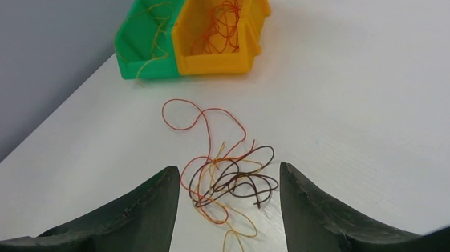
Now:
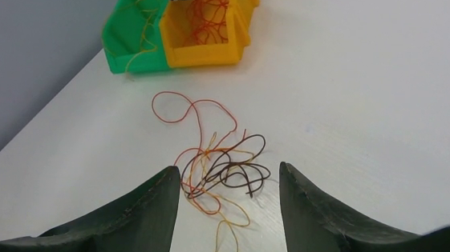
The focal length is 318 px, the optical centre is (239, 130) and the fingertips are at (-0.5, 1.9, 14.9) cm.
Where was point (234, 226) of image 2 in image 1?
[241, 237]
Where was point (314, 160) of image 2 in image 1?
[323, 172]
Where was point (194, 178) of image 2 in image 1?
[202, 186]
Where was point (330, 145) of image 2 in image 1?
[338, 158]
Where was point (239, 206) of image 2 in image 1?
[246, 217]
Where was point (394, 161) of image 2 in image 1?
[402, 175]
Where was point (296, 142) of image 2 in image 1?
[305, 154]
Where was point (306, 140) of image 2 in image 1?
[314, 152]
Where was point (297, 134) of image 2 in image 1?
[306, 145]
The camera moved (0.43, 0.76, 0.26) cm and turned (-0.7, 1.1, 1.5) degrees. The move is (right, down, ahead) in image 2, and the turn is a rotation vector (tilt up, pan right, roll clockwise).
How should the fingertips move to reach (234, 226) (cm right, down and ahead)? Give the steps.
Same point in image 1: (241, 237)
Lens distortion: small
Corrected for the turn = (241, 237) rotated by (0.7, -1.1, -1.5) degrees = (238, 233)
Disparity in y = 233 - 226 = 7 px, too small to triangulate
Depth ≈ 35.6 cm
Right of the camera = (x - centre x) × depth / focal length = (234 - 239) × 35.6 / 318 = -0.6 cm
Down from the camera = (y - centre y) × depth / focal length = (226 - 130) × 35.6 / 318 = 10.7 cm
From the fingertips = (right, down, depth) - fingertips = (-0.6, 10.7, 35.6) - (-0.5, 1.9, 14.9) = (-0.1, 8.8, 20.7) cm
If I closed now, would that point be between the fingertips? no
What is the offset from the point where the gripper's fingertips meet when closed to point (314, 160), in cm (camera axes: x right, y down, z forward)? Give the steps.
Same point in image 1: (323, 172)
Lens distortion: small
Corrected for the turn = (323, 172) rotated by (0.7, -1.1, -1.5) degrees = (317, 166)
Disparity in y = 166 - 160 = 6 px, too small to triangulate
Depth ≈ 36.3 cm
Right of the camera = (x - centre x) × depth / focal length = (314 - 239) × 36.3 / 318 = 8.6 cm
Down from the camera = (y - centre y) × depth / focal length = (160 - 130) × 36.3 / 318 = 3.4 cm
From the fingertips = (right, down, depth) - fingertips = (8.6, 3.4, 36.3) - (-0.5, 1.9, 14.9) = (9.1, 1.5, 21.4) cm
If I closed now, would that point be between the fingertips? no
